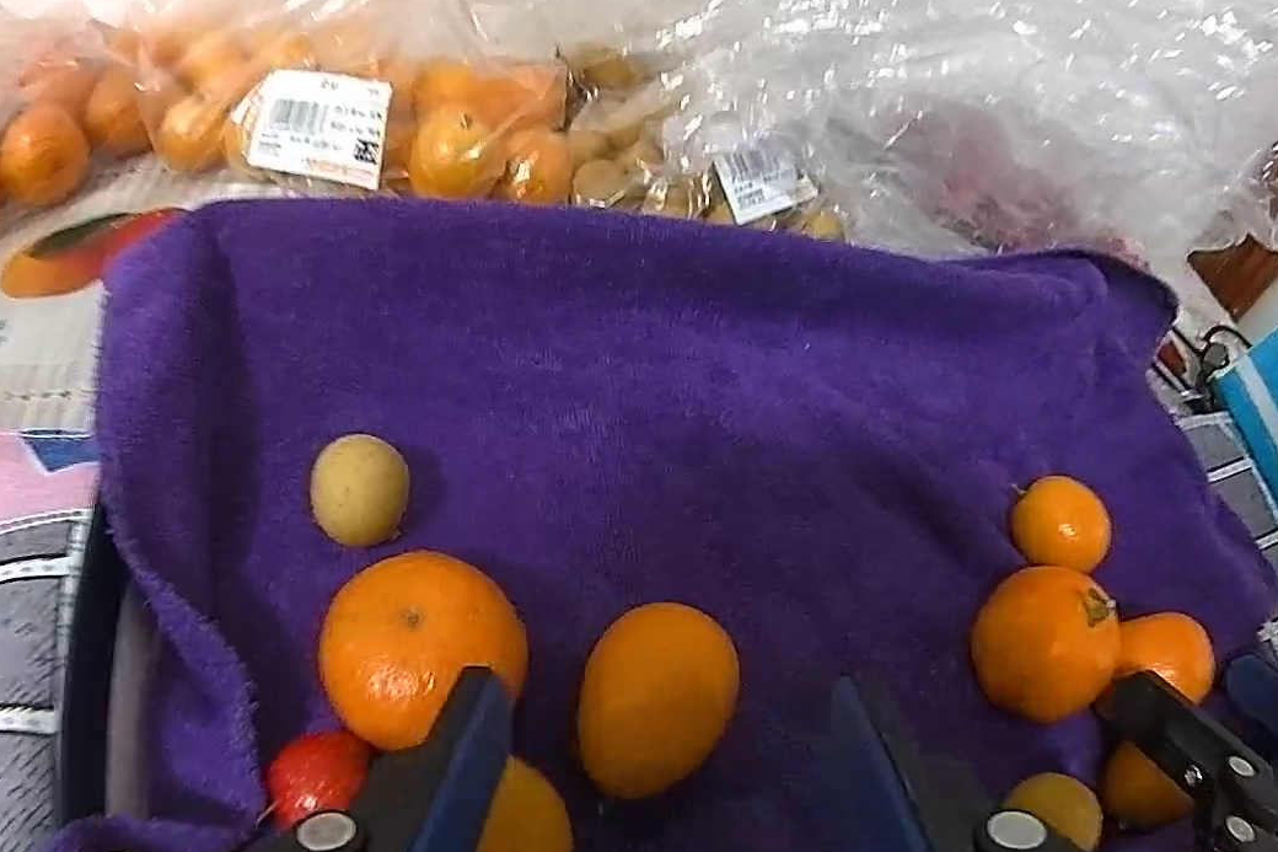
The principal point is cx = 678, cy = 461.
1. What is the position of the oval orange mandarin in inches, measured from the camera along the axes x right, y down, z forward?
(-0.1, 1.6, 5.6)
